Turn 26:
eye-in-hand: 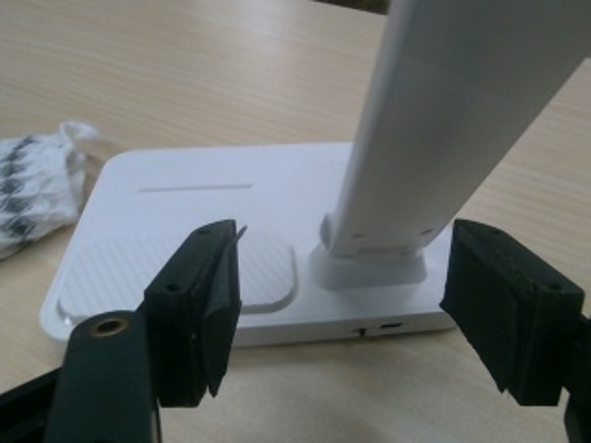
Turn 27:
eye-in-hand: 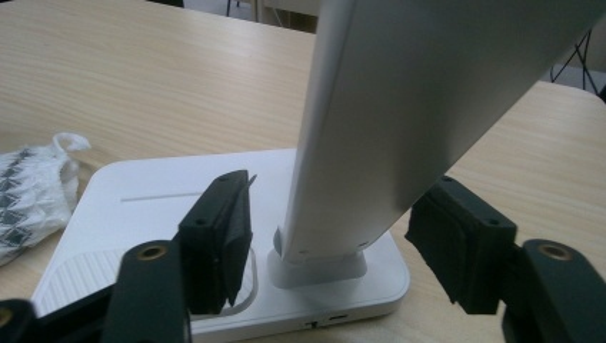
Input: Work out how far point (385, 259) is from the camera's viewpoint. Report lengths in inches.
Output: 6.2 in
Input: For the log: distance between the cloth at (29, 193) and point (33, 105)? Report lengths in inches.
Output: 6.0 in
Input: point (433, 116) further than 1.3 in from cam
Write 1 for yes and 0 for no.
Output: 1
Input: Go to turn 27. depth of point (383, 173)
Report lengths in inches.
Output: 2.4 in
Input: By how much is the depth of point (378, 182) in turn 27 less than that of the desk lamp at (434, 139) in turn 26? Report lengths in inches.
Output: 1.0 in
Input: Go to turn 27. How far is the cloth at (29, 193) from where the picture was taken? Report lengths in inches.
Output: 6.6 in
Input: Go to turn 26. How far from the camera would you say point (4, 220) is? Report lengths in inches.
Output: 7.2 in
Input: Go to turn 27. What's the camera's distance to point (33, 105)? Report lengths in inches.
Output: 10.7 in
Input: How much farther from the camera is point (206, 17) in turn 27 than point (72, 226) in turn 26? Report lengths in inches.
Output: 10.2 in
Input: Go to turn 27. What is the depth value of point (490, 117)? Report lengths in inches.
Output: 2.3 in
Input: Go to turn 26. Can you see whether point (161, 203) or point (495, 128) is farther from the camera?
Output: point (161, 203)
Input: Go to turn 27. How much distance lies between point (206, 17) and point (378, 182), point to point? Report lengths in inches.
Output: 19.2 in
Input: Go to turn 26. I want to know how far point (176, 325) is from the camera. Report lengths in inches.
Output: 2.7 in
